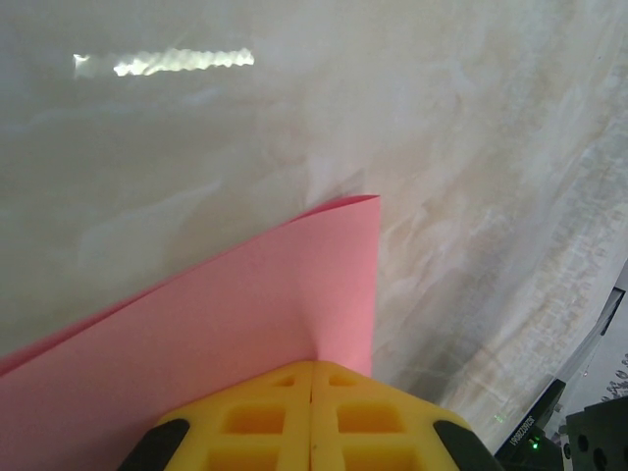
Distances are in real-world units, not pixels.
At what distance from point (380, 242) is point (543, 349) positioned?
27.5cm

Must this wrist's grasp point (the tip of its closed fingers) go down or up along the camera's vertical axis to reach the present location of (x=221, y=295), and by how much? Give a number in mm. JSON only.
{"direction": "up", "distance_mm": 25}

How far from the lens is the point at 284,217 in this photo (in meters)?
0.067

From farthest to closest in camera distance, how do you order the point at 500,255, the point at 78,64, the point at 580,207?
1. the point at 580,207
2. the point at 500,255
3. the point at 78,64

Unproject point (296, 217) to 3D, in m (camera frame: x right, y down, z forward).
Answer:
(-0.002, -0.004, 0.069)

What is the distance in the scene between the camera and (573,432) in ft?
0.432

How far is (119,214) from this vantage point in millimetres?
48

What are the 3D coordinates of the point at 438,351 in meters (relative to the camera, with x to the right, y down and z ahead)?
(0.049, 0.043, 0.146)

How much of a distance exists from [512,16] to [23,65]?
99 millimetres

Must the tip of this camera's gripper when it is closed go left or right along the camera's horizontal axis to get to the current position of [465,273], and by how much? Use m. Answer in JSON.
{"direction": "right", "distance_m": 0.053}

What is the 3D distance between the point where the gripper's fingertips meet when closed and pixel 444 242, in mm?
55

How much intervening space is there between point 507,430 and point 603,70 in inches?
12.10

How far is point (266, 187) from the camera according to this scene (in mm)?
62

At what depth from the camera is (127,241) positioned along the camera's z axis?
50 mm

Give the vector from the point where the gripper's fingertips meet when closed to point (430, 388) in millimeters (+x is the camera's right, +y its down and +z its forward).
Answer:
(49, 26, 62)

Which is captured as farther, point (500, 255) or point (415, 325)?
point (500, 255)

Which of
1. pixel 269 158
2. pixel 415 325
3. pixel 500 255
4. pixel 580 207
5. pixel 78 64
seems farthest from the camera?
pixel 580 207

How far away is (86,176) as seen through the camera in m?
0.044

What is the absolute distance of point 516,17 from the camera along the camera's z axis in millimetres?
91

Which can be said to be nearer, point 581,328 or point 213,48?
point 213,48

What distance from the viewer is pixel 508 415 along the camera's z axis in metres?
0.310

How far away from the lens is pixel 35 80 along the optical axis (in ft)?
0.124

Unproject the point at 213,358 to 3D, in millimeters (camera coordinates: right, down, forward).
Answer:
(-17, 21, 68)

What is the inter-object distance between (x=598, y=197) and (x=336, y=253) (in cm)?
21.5

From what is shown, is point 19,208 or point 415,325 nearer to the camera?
point 19,208

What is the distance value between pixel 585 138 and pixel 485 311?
8.4 centimetres

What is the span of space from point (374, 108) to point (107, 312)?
2.20 inches
